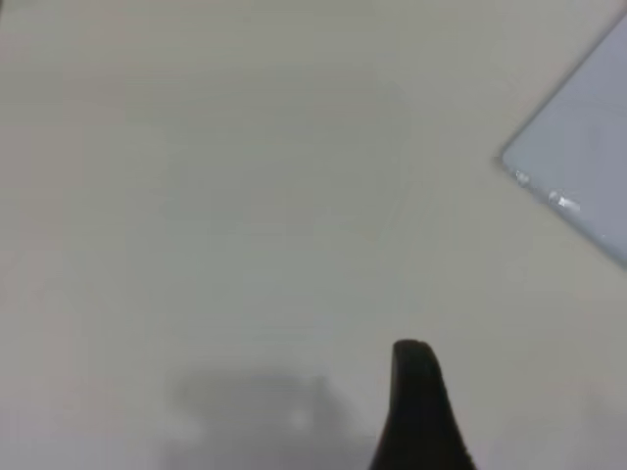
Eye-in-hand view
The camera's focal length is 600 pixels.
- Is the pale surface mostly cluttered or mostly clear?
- Mostly clear
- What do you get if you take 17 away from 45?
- 28
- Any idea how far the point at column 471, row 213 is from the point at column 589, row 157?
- around 0.123 m
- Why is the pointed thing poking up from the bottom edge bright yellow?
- It isn't yellow; the thing poking up from the bottom edge is black.
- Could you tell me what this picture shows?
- A pale, slightly shiny surface with the corner of a flat light grey-blue item at the right and a dark tapered finger, likely the gripper's, at the bottom.
